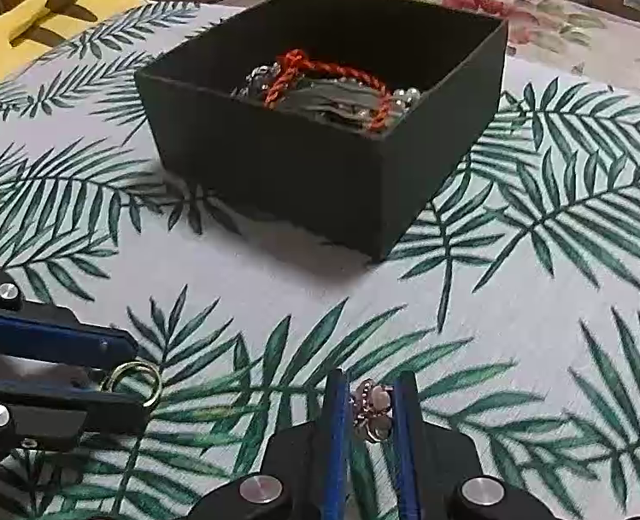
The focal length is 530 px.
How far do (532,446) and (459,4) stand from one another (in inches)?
47.31

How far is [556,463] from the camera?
0.138 meters

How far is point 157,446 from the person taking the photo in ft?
0.514

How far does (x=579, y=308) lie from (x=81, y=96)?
1.111ft

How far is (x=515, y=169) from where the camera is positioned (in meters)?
0.234

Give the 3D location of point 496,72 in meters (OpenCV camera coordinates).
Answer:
(0.085, -0.092, 0.235)

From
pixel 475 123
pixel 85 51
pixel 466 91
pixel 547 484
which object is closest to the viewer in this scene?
pixel 547 484

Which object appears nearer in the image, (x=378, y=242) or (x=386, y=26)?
(x=378, y=242)

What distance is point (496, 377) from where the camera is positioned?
0.162 m

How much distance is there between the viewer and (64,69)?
37.9cm

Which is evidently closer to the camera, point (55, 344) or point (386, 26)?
point (55, 344)

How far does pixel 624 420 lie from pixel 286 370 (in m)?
0.113

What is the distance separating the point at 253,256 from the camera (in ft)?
0.689

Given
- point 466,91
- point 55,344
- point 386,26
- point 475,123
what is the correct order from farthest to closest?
point 386,26, point 475,123, point 466,91, point 55,344

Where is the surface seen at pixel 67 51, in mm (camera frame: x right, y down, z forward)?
(-229, -183, 406)

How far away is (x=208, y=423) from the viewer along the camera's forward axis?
16.1cm

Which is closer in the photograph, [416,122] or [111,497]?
[111,497]

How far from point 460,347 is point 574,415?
0.045 meters

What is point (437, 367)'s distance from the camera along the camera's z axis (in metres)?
0.167

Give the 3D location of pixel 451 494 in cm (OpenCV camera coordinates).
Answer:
(2.1, 3.9, 7.9)

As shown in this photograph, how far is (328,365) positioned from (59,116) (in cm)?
26.8

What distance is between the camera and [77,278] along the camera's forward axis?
8.32 inches

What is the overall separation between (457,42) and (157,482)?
237 mm
